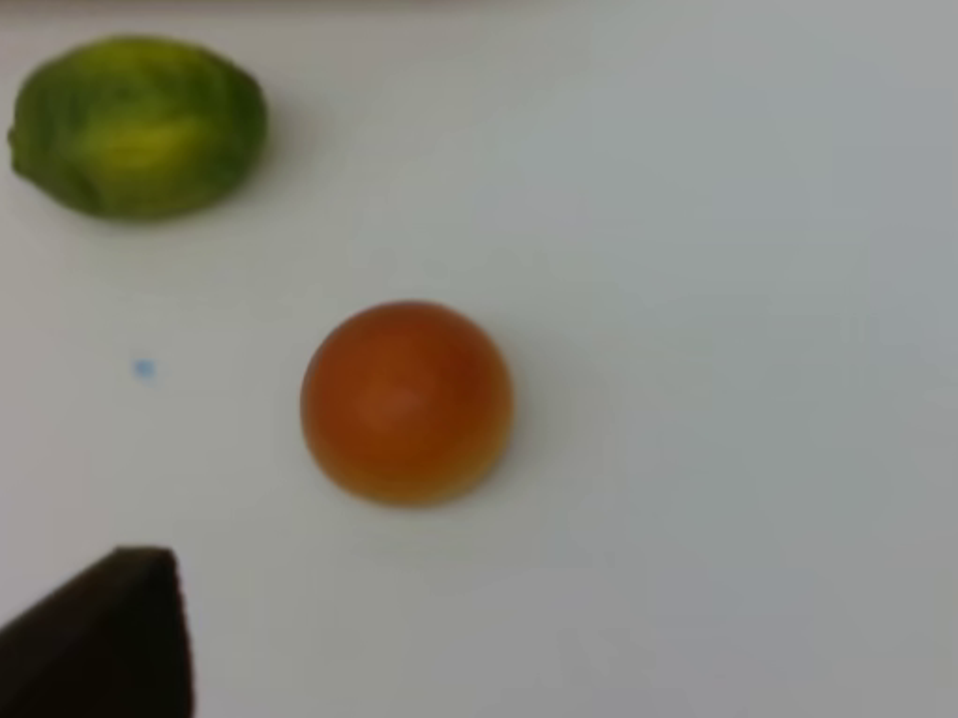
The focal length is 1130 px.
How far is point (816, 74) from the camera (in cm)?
45.8
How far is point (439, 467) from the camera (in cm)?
33.2
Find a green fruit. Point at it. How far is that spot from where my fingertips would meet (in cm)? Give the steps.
Where the fingertips would meet: pixel (634, 596), depth ≈ 12.0 cm
Green fruit: pixel (135, 128), depth ≈ 37.2 cm
Forward = object depth - fingertip depth = 37.2 - 12.0 = 25.2 cm
Right of the fingertips ≈ -15.3 cm
Down from the fingertips ≈ -8.9 cm
Total distance = sqrt(forward^2 + right^2 + down^2) = sqrt(25.2^2 + (-15.3)^2 + (-8.9)^2) = 30.8 cm
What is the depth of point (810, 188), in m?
0.43
